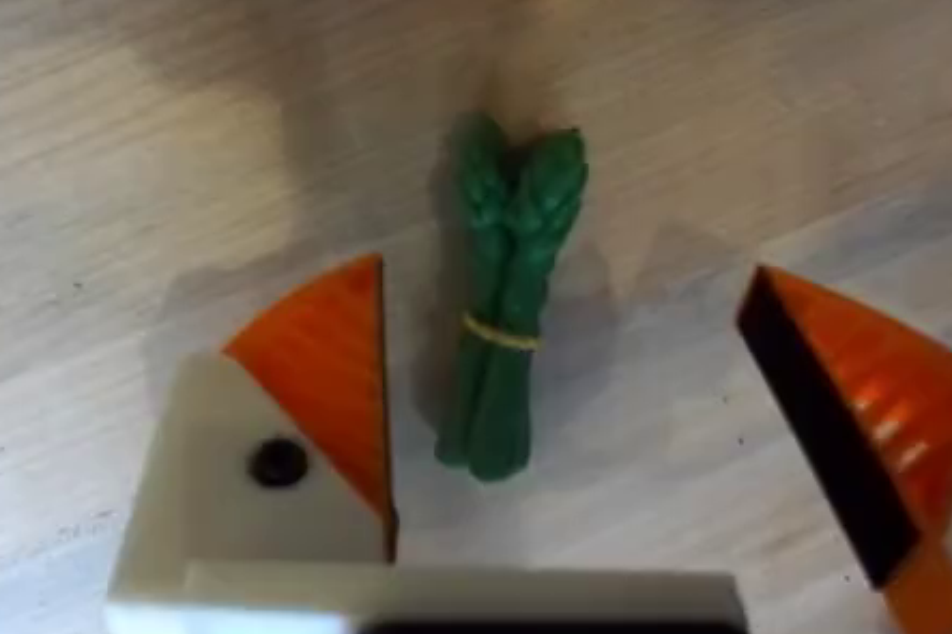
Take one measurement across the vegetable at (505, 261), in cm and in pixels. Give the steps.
True size: about 9.7 cm
Endpoints: (471, 474), (525, 141)
Apparent size = sqrt((525 - 471)^2 + (474 - 141)^2) = 337 px
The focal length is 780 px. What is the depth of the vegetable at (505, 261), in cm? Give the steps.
Depth = focal length * true size / apparent size = 780 * 9.7 / 337 = 22.5 cm
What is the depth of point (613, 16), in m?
0.227
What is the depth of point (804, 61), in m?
0.244
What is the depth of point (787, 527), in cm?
27.6
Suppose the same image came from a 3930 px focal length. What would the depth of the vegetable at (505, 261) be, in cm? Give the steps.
Depth = focal length * true size / apparent size = 3930 * 9.7 / 337 = 113.1 cm
